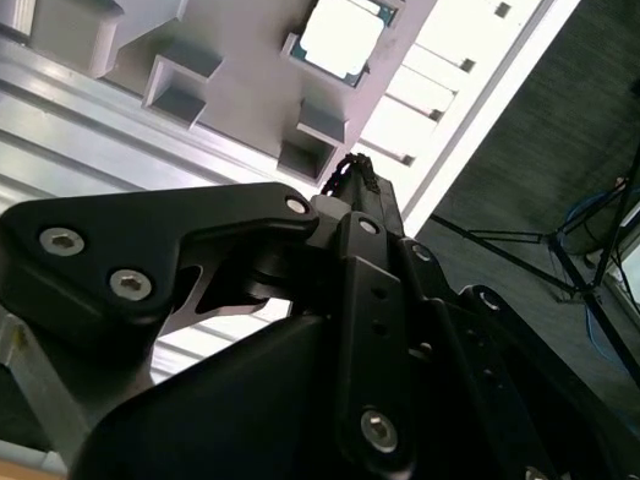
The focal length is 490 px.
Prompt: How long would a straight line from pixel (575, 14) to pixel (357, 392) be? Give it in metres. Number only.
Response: 1.250

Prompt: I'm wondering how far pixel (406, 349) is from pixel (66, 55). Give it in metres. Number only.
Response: 0.179

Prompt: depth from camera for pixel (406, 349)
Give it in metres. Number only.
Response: 0.086

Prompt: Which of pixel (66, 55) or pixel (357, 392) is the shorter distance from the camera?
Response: pixel (357, 392)

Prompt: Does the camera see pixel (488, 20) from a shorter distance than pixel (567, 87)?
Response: Yes

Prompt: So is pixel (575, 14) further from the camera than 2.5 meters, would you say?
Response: No

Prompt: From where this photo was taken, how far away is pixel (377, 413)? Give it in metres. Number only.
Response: 0.069

